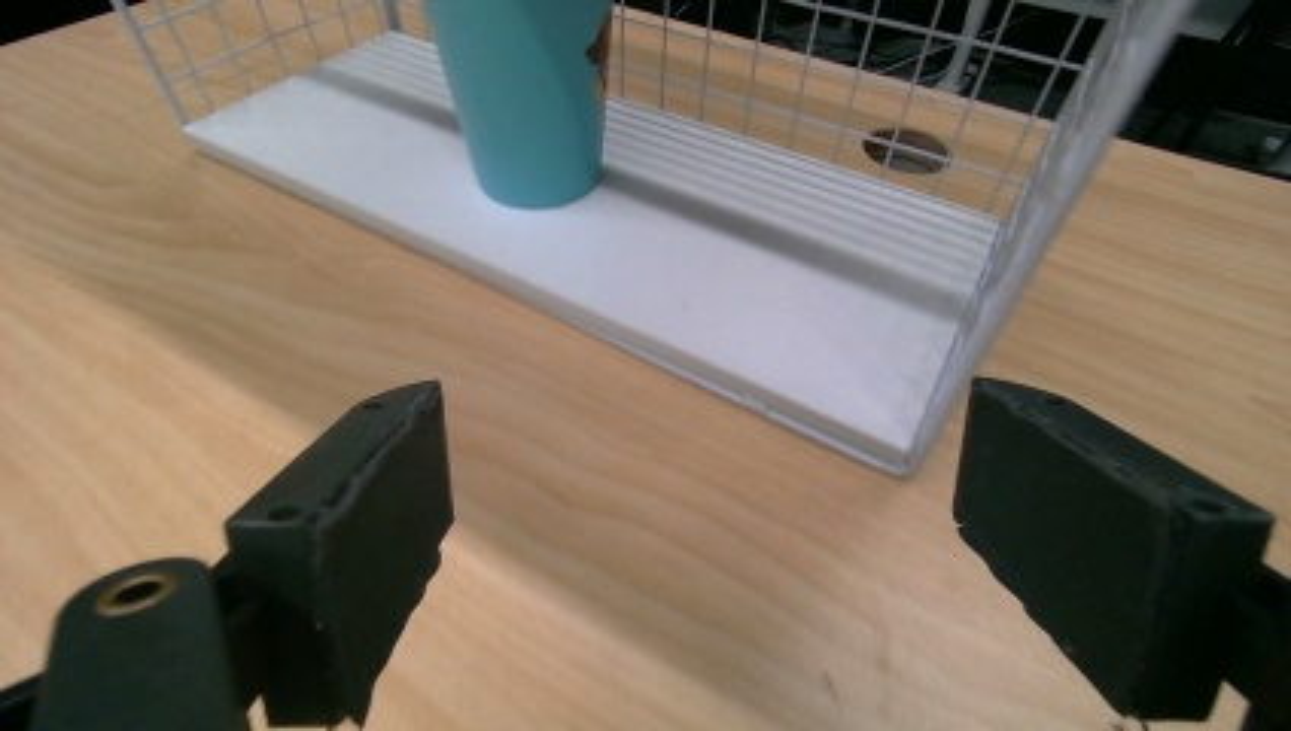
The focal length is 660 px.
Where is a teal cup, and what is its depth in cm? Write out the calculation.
Pixel: (522, 98)
Endpoints: (455, 105), (604, 105)
Apparent span = 604 - 455 = 149 px
Actual span ≈ 6.6 cm
Distance = focal length × actual span / apparent span = 660 × 6.6 / 149 = 29.2 cm
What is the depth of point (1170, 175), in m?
0.364
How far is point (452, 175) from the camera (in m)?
0.338
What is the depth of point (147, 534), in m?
0.209
